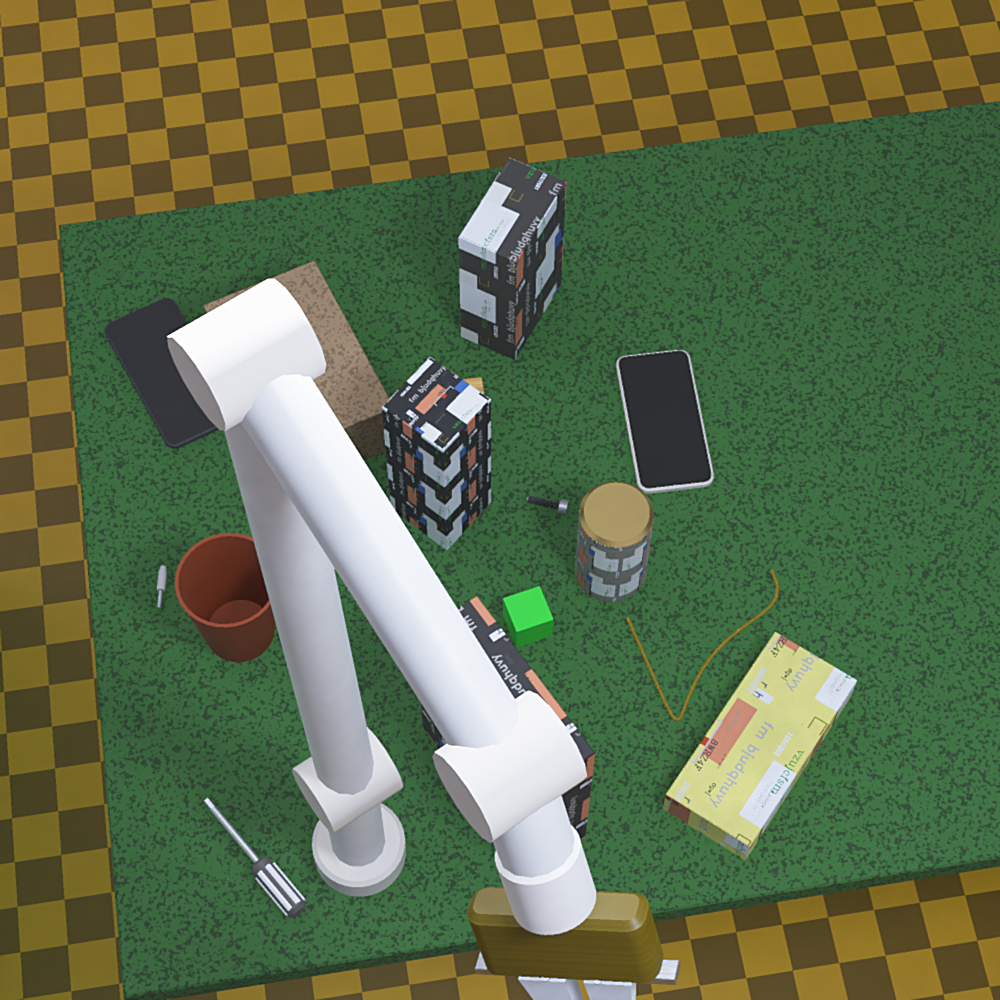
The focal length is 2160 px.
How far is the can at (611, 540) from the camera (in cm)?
192.0
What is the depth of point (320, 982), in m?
2.551
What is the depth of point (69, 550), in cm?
281.2
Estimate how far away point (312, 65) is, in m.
3.180
